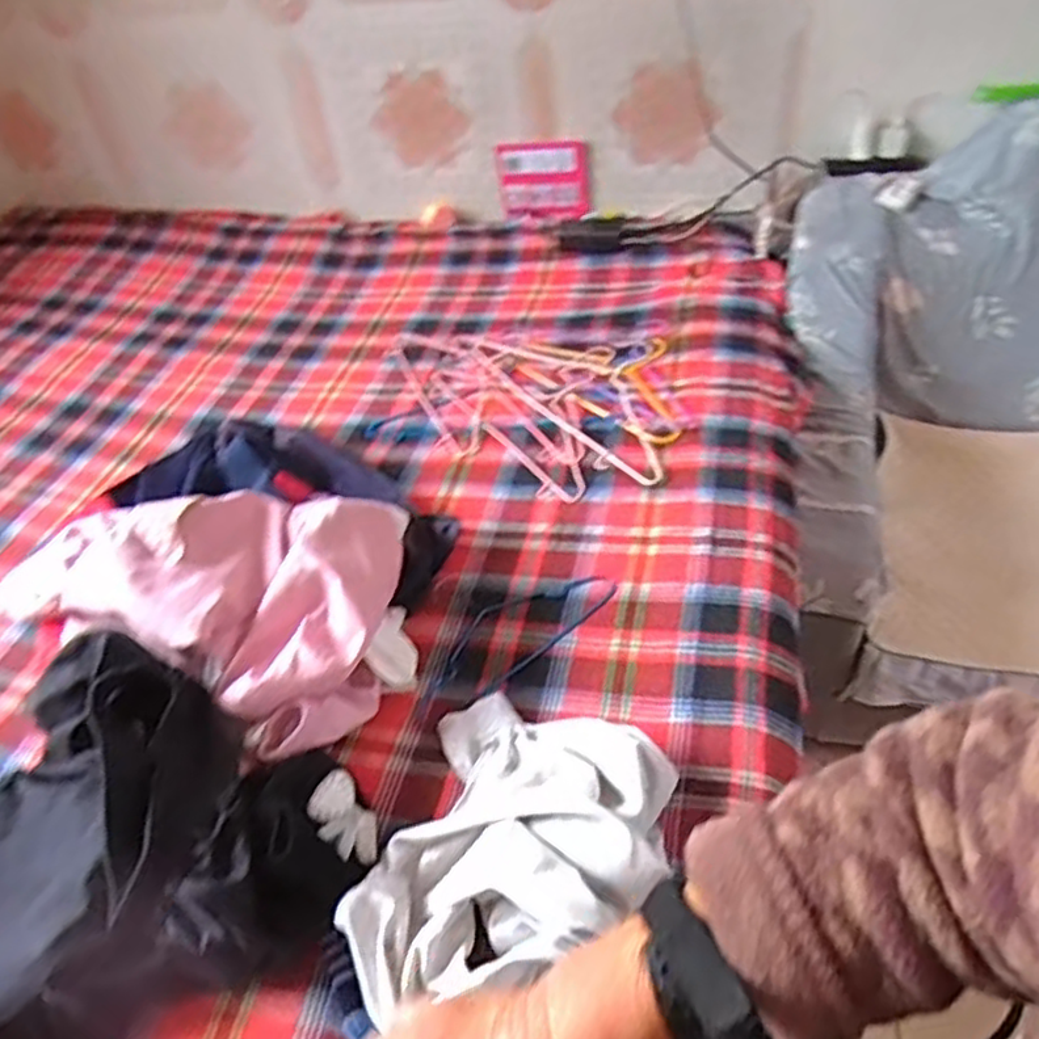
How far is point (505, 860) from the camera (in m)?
0.685
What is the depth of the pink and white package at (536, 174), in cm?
165.3
